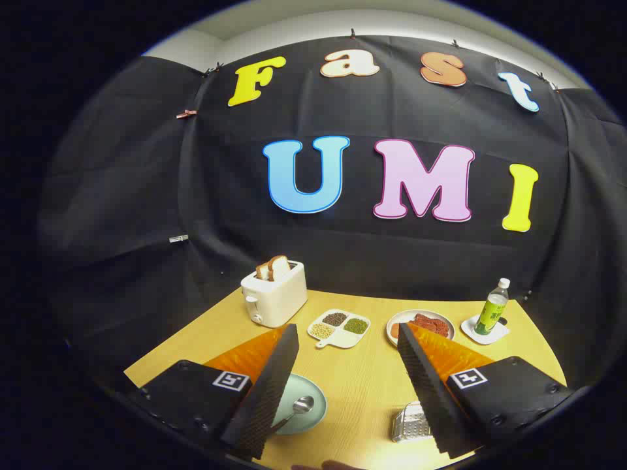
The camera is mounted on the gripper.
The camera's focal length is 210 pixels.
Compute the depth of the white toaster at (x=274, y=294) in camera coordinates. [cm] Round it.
58 cm.
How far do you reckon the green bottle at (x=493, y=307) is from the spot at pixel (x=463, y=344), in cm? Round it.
15 cm.
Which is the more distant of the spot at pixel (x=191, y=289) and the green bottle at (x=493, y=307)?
The spot at pixel (x=191, y=289).
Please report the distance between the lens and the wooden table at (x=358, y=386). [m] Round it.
0.35 m.
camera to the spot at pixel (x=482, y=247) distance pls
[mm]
622 mm.
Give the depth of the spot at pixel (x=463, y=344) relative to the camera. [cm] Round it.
41 cm.
